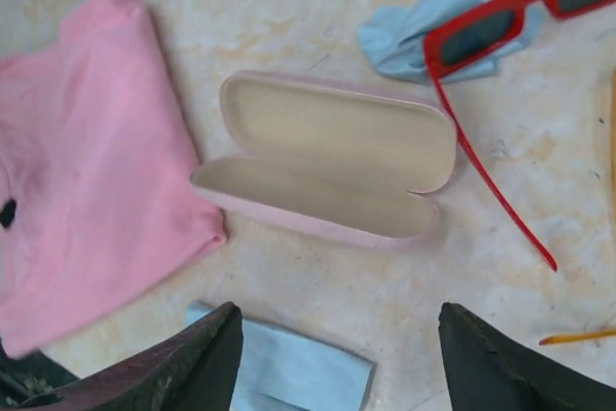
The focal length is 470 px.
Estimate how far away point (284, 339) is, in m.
0.298
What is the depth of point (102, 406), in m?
0.069
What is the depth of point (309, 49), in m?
0.341
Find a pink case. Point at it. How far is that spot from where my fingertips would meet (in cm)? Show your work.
Where the fingertips would meet: pixel (343, 311), depth ≈ 14.9 cm
Pink case: pixel (344, 166), depth ≈ 31.3 cm
Ahead = object depth − fingertip depth = 31.3 − 14.9 = 16.4 cm
Right of the fingertips ≈ -0.4 cm
Down from the fingertips ≈ -7.5 cm
Distance = √(ahead² + right² + down²) = √(16.4² + (-0.4)² + (-7.5)²) = 18.0 cm
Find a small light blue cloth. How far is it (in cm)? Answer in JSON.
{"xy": [301, 386], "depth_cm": 28.8}
